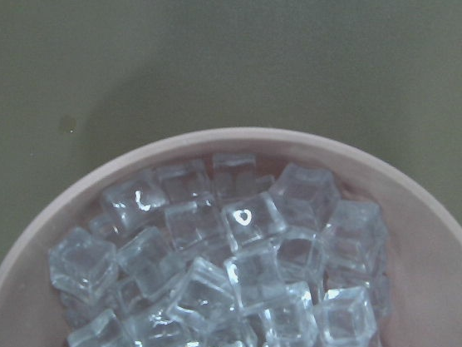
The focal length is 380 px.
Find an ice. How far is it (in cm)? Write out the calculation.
Location: (82, 262)
Endpoints: (51, 248), (114, 281)
Span in the image = sqrt((114 - 51)^2 + (281 - 248)^2) = 71 px
Physical span: about 3.1 cm
Depth = focal length * physical span / span in the image = 380 * 3.1 / 71 = 16.6 cm
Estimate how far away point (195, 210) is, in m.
0.174
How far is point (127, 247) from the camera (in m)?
0.171
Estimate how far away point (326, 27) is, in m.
0.220
